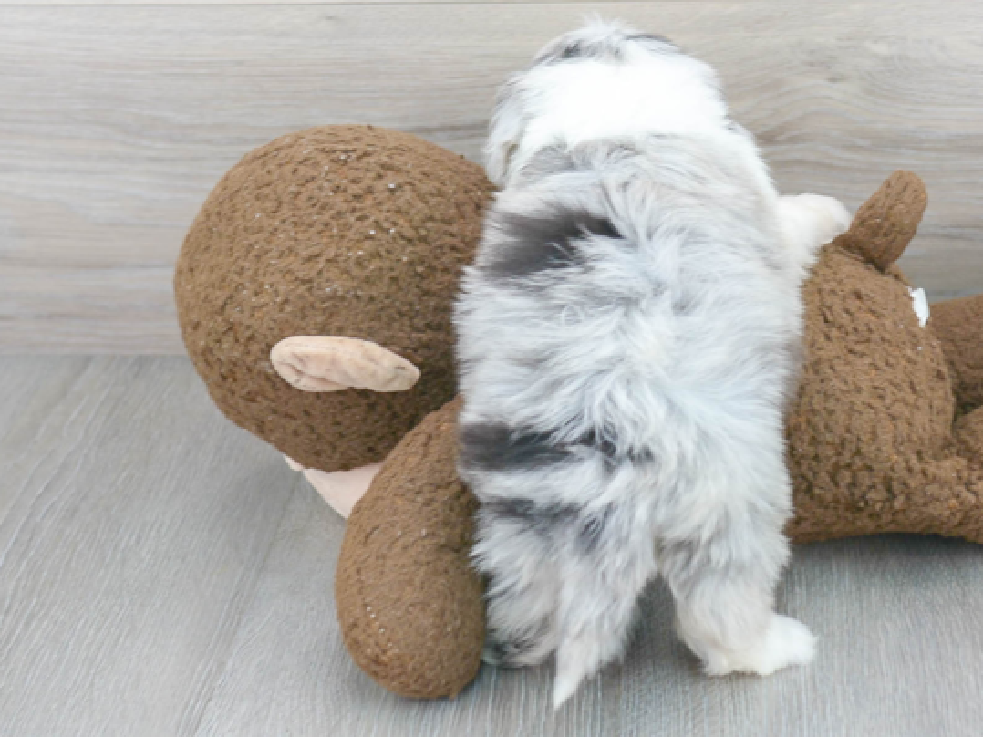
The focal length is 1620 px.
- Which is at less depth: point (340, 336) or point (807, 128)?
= point (340, 336)
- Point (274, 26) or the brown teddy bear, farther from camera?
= point (274, 26)
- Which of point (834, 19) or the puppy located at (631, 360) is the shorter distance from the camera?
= puppy located at (631, 360)
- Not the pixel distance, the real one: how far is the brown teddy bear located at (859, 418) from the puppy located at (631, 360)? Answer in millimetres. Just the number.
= 139
